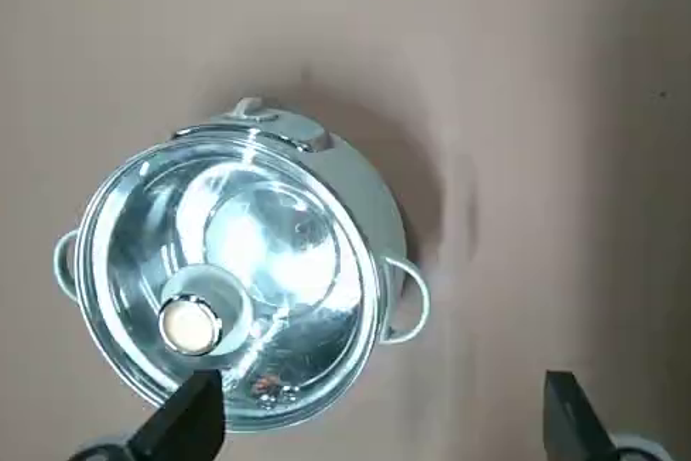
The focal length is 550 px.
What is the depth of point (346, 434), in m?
0.598
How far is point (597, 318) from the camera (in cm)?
53.2
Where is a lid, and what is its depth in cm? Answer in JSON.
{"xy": [239, 306], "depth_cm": 39.0}
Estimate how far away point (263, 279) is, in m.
0.528
